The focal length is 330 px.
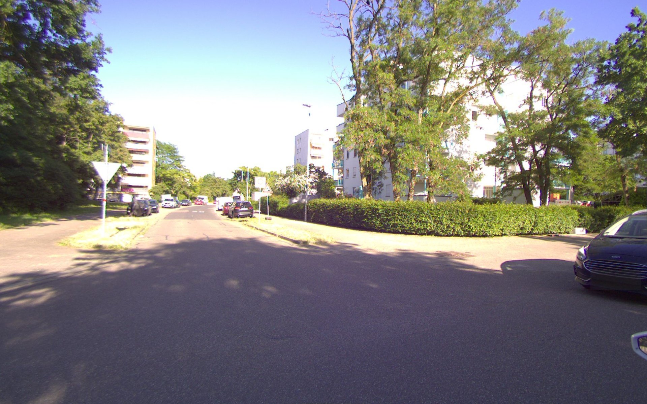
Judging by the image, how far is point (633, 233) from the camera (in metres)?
6.80

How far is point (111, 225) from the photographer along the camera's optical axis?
15.4 m

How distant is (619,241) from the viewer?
6295 millimetres

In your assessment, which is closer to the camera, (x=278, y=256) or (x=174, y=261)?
(x=174, y=261)

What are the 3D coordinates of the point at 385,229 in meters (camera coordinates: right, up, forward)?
(3.10, -1.26, 17.28)

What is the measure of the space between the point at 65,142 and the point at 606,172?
5437 centimetres

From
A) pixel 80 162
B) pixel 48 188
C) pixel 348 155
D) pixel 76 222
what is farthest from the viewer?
pixel 348 155

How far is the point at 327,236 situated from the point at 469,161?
44.8ft

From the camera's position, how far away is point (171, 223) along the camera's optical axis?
67.2 feet

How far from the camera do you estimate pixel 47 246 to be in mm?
9793

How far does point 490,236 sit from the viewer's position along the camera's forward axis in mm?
15155

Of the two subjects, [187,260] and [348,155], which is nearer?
[187,260]

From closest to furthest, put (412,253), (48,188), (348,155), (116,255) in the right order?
(116,255) → (412,253) → (48,188) → (348,155)

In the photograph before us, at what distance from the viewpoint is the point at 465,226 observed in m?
15.4

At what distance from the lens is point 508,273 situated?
7.94 metres

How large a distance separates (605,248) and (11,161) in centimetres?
3164

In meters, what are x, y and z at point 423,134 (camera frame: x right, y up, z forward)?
(5.60, 3.86, 18.99)

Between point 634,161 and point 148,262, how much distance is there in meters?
39.7

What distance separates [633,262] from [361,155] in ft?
58.6

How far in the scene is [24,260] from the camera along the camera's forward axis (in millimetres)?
7924

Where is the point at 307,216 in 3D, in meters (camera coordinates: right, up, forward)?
(-1.38, -0.89, 25.32)

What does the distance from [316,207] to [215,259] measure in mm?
15224

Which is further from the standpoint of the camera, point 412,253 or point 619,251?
point 412,253
